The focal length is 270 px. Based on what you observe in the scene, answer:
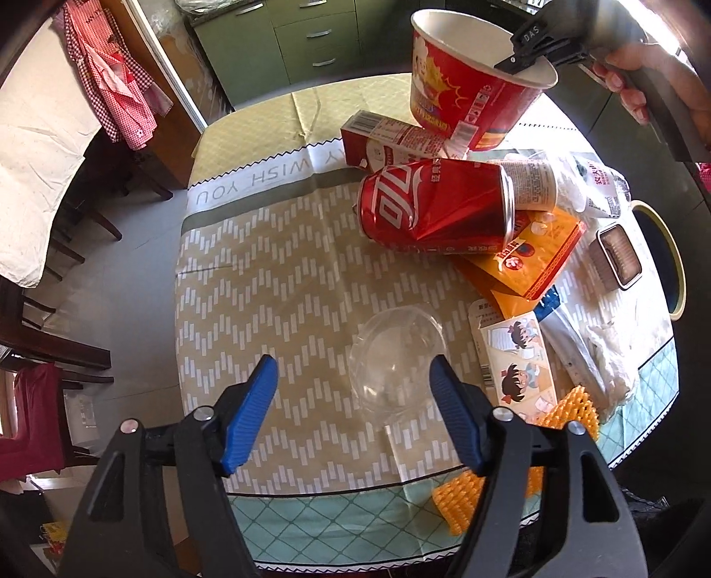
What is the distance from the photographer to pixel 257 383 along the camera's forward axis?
94 mm

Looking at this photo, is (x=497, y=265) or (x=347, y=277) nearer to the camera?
(x=497, y=265)

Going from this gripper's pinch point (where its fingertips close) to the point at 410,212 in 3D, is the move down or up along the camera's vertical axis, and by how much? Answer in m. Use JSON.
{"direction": "up", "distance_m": 0.094}

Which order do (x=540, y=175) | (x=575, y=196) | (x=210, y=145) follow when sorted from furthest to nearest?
(x=210, y=145), (x=575, y=196), (x=540, y=175)

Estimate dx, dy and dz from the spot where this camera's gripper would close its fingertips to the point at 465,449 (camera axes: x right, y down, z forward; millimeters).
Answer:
(35, 14, -61)

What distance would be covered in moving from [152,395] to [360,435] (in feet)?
4.356

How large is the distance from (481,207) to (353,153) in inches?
6.12

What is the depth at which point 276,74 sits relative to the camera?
1353mm

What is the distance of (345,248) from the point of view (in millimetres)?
256

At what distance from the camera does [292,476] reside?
0.649 ft

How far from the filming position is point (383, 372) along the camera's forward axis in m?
0.220

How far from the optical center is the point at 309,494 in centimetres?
19.1

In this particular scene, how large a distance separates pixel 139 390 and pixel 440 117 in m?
1.572

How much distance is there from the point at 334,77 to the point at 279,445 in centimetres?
210.5

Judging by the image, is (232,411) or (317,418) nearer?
(232,411)

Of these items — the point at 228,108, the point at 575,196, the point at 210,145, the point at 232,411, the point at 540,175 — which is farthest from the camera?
the point at 228,108

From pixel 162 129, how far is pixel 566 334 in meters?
1.583

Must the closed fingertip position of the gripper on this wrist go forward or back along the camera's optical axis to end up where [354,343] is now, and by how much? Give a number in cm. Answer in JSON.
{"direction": "forward", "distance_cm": 9.9}

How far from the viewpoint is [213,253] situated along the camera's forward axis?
27.2 centimetres

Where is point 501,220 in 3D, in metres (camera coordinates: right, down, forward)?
(0.104, -0.050, 0.166)

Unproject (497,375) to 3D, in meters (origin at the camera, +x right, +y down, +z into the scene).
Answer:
(0.117, 0.067, 0.193)

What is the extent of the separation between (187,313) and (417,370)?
23.7 centimetres

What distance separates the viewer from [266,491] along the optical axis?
194 millimetres

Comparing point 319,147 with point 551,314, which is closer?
point 551,314

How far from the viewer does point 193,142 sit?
3.528ft

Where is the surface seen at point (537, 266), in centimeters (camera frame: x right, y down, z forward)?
(15.0, -2.1, 18.4)

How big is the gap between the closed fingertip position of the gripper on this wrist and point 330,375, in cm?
10.1
